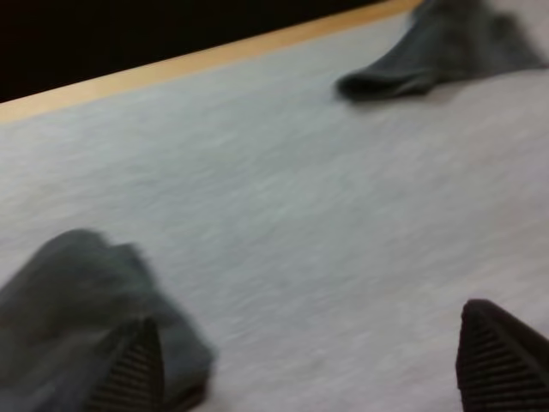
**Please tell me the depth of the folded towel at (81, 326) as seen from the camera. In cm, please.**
approximately 32.4 cm

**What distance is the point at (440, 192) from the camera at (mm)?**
approximately 473 mm

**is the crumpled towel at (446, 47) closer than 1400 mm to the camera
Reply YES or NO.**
YES

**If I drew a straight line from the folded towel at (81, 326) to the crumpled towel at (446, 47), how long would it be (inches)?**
approximately 21.0 in

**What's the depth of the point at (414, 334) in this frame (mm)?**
approximately 364 mm

